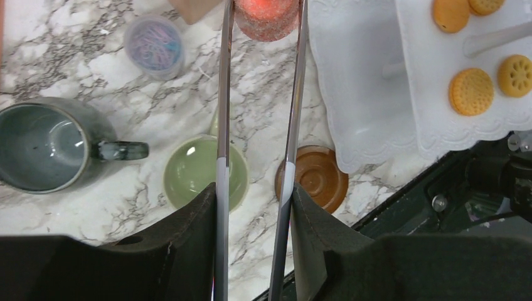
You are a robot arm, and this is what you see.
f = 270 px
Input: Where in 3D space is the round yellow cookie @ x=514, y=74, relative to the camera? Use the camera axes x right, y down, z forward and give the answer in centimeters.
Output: (25.9, -8.3, 28.4)
